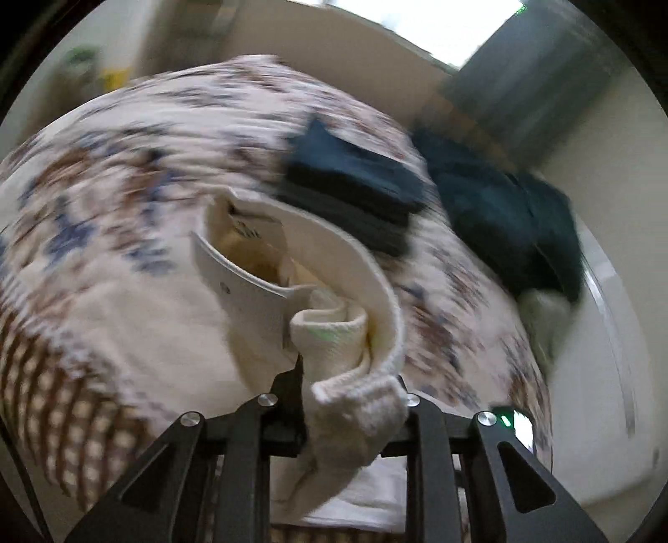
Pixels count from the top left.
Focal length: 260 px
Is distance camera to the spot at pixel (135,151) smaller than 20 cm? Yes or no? no
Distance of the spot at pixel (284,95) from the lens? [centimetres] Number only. 75.0
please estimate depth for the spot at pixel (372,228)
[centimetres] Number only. 48.7
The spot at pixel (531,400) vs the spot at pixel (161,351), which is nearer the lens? spot at pixel (161,351)
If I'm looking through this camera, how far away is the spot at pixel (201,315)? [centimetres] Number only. 25.7
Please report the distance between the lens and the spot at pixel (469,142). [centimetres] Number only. 130.5
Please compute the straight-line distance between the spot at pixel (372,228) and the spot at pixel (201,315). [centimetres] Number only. 35.1
